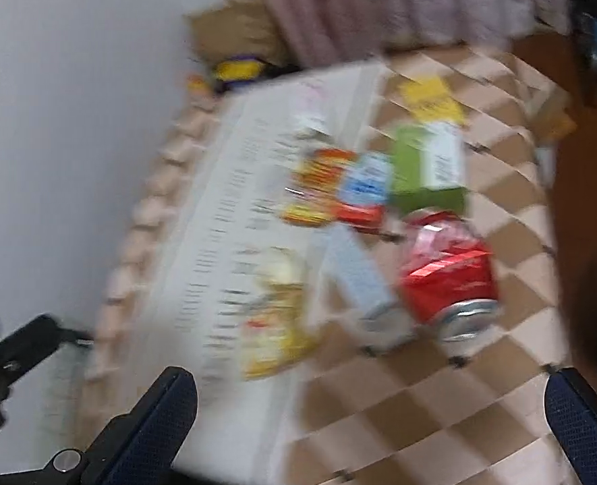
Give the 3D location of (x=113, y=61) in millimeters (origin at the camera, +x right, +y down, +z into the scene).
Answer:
(-516, -479, 972)

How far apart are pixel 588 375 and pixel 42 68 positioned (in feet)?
4.314

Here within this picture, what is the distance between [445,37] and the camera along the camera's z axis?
3.730ft

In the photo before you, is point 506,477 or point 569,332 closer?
point 506,477

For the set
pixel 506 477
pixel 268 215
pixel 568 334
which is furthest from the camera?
pixel 568 334

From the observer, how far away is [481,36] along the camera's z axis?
99.9 cm

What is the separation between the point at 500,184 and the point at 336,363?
245 mm

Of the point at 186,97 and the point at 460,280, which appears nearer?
the point at 460,280

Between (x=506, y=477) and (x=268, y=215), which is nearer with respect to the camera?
(x=506, y=477)

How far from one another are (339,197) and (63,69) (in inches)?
32.64

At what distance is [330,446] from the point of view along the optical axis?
1.126 feet

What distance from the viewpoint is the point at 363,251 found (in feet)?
1.268

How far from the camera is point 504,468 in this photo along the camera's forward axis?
0.269 meters

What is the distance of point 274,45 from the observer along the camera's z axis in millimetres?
1201

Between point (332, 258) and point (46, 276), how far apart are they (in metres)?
0.724

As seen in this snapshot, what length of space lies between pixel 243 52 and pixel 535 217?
1.131m

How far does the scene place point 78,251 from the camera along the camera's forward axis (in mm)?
888

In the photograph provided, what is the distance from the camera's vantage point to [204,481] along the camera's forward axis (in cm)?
40.9

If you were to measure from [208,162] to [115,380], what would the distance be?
13.36 inches

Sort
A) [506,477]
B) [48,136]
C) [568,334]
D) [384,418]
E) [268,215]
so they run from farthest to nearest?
1. [48,136]
2. [568,334]
3. [268,215]
4. [384,418]
5. [506,477]

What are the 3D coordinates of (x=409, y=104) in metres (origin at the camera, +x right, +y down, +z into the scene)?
(0.133, -0.172, 0.484)

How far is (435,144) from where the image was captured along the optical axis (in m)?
0.379

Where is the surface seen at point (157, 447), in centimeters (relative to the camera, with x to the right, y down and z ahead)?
(-3.7, 5.0, 9.2)
